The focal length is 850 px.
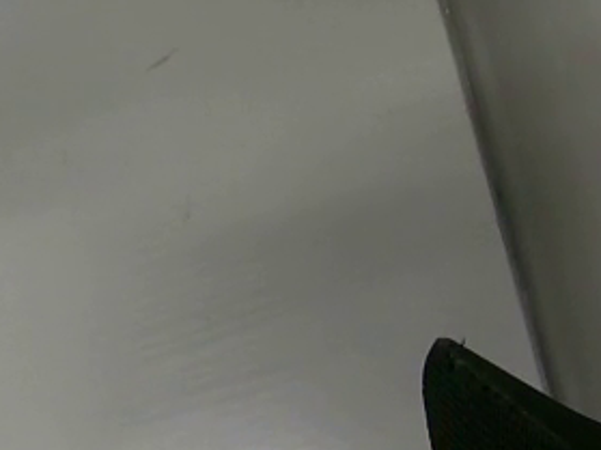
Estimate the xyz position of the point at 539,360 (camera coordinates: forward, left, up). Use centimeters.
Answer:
(36.3, -9.9, -5.7)

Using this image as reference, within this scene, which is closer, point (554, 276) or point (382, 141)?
point (382, 141)

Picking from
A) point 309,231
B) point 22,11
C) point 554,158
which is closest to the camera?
point 22,11

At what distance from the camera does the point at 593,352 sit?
363 millimetres

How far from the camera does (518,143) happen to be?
363 millimetres

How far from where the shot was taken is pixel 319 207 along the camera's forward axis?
1.074 ft

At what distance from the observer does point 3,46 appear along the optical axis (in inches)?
11.63

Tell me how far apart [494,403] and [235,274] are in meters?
0.208

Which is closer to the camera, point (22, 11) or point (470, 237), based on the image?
point (22, 11)

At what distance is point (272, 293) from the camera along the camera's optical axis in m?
0.322

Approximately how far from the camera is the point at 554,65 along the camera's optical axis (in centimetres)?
33.3

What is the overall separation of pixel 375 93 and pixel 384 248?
6.0 cm

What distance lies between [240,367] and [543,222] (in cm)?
14.3

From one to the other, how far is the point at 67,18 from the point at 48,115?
36 mm

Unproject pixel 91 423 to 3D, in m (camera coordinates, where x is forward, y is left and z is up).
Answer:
(0.302, 0.077, -0.073)

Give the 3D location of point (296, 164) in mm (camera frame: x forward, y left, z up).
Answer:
(325, 2, 23)

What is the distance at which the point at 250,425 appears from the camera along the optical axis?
1.047ft

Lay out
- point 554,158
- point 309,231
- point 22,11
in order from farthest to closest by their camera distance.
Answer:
point 554,158
point 309,231
point 22,11

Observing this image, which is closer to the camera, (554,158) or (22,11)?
(22,11)

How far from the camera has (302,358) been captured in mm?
325

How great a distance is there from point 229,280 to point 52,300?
0.215 feet

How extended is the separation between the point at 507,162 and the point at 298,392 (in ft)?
0.438

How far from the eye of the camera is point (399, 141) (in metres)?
0.336
